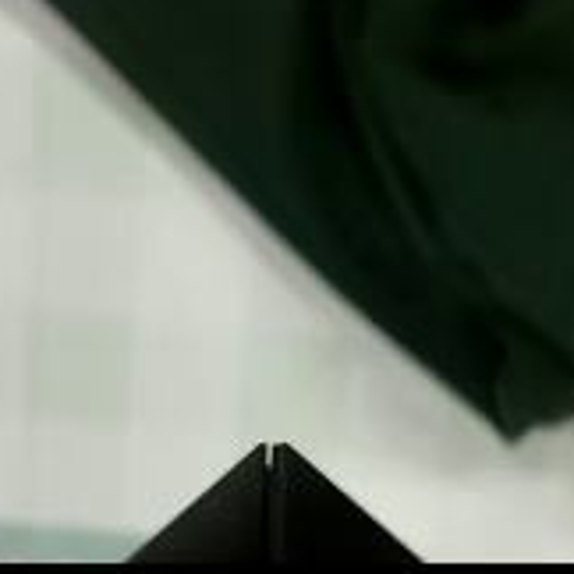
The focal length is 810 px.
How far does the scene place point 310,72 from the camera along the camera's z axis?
0.286 meters

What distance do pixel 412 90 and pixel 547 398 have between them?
125 mm

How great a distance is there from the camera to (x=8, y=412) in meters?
0.306

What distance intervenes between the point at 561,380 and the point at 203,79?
0.171 metres

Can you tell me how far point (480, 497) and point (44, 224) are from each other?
197mm

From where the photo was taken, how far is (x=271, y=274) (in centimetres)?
30.1

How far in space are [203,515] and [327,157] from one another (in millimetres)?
173

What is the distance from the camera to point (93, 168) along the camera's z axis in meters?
0.290

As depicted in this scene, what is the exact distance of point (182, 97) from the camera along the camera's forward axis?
0.286 m

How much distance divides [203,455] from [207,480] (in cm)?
1.0

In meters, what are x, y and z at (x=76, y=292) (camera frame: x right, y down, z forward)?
(-0.078, 0.002, 0.299)

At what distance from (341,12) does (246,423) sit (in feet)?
0.504

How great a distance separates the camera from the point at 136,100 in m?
0.287

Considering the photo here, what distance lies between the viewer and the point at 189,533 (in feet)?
0.454

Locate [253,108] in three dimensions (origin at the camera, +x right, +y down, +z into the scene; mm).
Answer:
(-12, -63, 287)

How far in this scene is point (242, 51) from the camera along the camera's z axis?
0.284 meters

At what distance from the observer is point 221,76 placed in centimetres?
28.5

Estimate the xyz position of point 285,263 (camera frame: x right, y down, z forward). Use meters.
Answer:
(-0.001, -0.008, 0.301)
